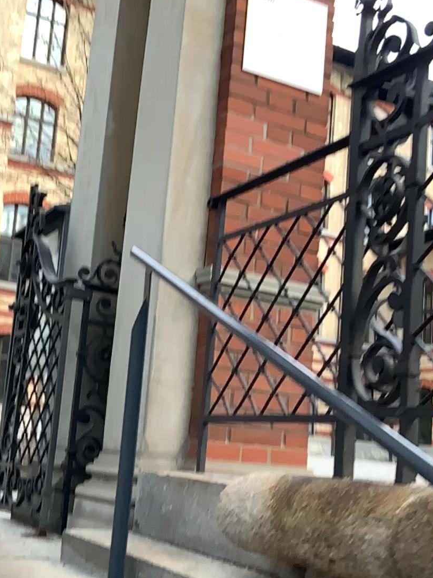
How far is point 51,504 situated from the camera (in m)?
3.54

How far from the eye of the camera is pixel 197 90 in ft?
11.5

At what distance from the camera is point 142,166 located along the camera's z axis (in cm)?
360

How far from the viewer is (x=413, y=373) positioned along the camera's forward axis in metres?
1.88

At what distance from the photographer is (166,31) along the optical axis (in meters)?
3.69

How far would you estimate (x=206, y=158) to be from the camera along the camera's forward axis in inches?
135

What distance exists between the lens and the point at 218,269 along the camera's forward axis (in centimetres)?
321

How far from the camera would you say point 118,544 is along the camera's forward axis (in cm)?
257

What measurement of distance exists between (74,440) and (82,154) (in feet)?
4.74

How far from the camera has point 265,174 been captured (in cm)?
278

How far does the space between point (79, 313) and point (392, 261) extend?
211 cm

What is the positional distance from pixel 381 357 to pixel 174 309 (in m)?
1.32

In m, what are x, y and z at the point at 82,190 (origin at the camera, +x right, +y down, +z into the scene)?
(-0.66, -0.49, 4.18)

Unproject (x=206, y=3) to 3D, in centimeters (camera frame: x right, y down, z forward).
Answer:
(-4, -121, 361)

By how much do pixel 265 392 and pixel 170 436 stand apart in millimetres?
447

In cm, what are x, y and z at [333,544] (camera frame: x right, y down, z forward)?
(23, 50, 166)
